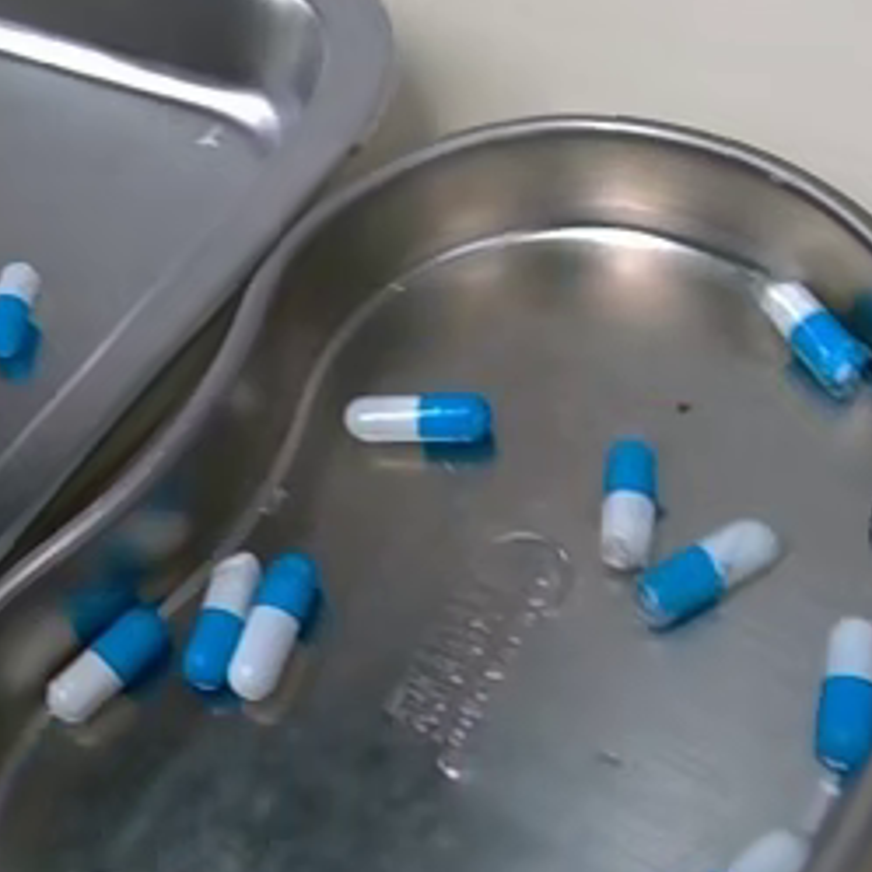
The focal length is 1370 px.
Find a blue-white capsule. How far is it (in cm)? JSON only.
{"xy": [726, 558], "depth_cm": 18.6}
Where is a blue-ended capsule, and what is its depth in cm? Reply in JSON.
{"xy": [446, 418], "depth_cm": 21.1}
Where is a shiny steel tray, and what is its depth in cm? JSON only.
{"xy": [407, 866], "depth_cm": 17.5}
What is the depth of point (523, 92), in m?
0.257
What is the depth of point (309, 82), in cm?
25.4
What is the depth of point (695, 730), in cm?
17.8
